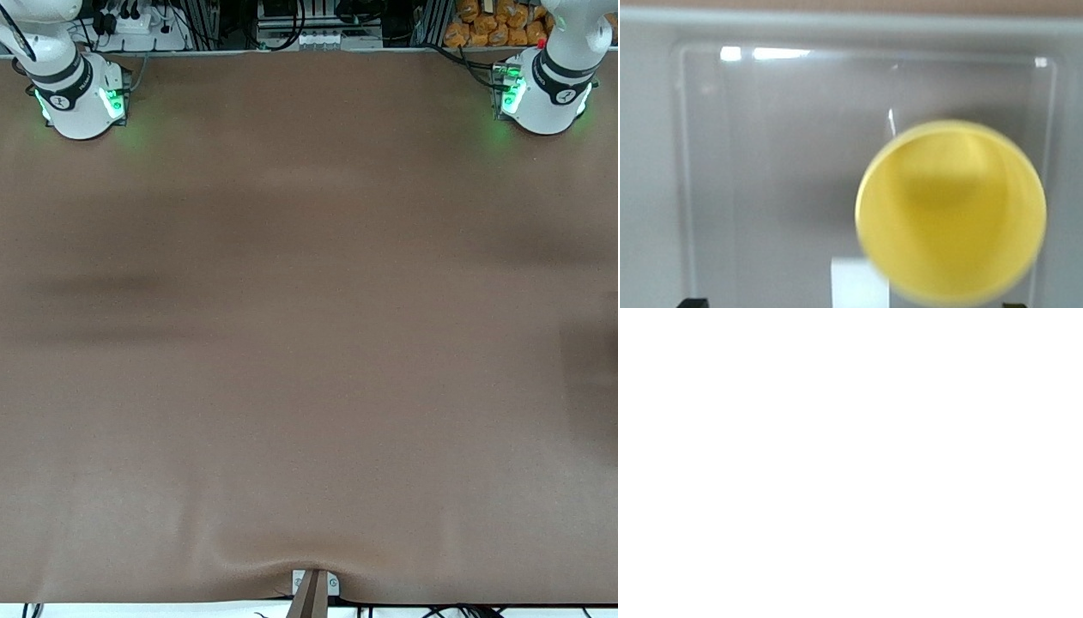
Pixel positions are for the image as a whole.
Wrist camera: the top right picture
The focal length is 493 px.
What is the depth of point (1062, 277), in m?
0.296
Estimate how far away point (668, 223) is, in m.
0.292
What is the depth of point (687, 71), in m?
0.284
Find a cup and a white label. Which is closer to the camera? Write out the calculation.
Cup: pixel (950, 214), depth ≈ 27.5 cm
White label: pixel (859, 294), depth ≈ 30.8 cm
Compare the depths: 27.5 < 30.8
Closer to the camera: cup
